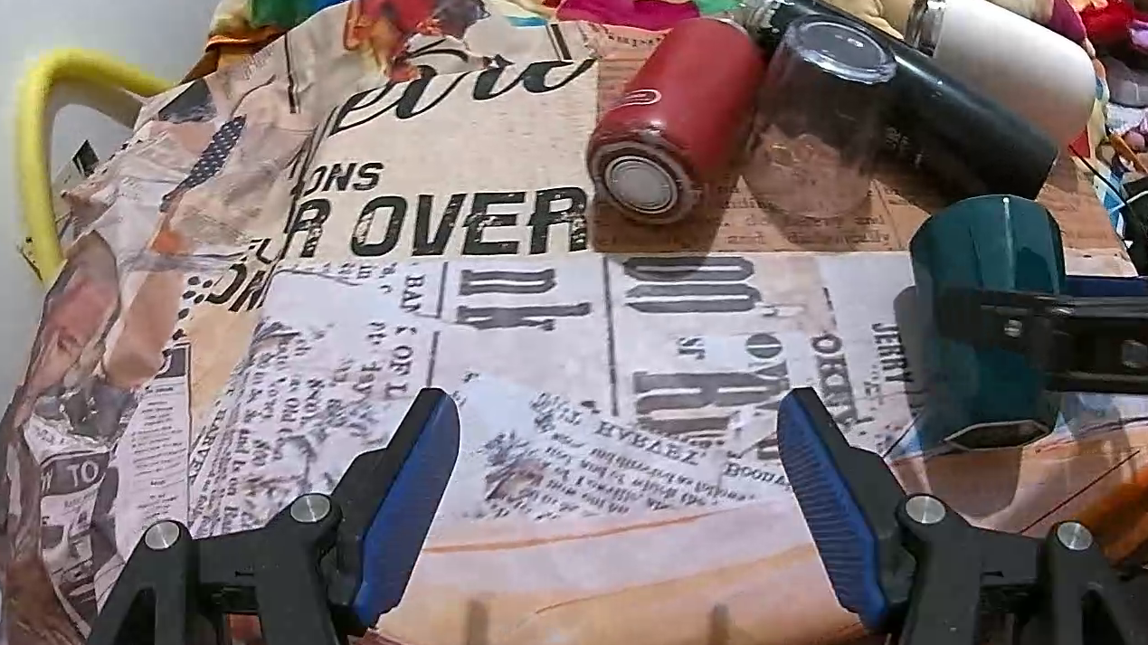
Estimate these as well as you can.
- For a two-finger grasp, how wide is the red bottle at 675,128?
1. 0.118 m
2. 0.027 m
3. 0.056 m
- 3
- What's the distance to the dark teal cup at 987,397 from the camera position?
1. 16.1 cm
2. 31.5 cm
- 1
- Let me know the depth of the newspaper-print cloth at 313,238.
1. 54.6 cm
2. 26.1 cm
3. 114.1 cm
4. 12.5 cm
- 2
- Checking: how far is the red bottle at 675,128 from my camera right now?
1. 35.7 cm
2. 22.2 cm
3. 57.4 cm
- 2
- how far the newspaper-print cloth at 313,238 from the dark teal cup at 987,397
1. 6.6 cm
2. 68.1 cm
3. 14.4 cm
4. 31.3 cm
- 4
